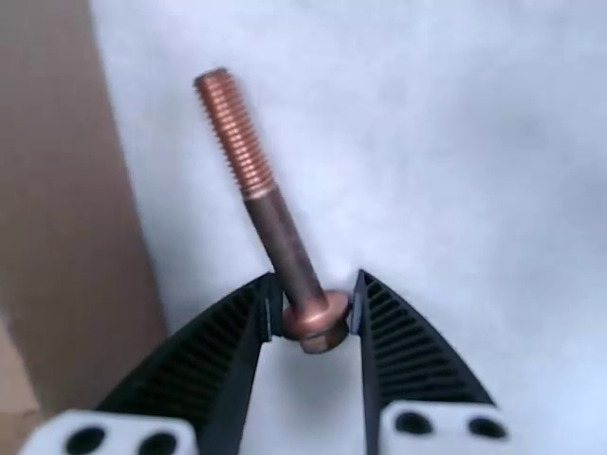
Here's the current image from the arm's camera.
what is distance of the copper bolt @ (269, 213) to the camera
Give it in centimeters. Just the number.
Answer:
12.0
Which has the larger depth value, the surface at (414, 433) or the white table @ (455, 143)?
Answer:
white table @ (455, 143)
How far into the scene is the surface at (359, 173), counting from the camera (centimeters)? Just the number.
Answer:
12.2
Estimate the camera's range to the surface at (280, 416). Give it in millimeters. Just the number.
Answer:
156
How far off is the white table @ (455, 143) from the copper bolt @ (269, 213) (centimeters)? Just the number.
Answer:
5.4
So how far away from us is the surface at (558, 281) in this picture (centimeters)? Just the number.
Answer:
13.2
